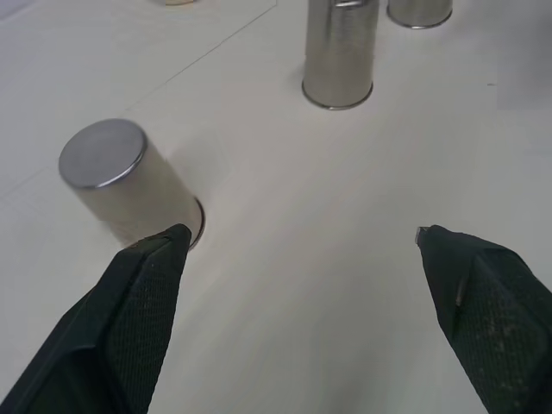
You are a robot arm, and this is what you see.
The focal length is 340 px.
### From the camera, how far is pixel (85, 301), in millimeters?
Roughly 64 millimeters.

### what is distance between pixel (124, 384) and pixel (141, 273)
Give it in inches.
Somewhere around 0.8 inches.

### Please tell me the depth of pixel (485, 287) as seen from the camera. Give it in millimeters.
Roughly 69 millimeters from the viewpoint.

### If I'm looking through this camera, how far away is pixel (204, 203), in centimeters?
I'd say 27.3 centimeters.

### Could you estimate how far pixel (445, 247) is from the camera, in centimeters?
Its depth is about 8.3 centimeters.

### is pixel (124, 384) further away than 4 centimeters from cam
yes

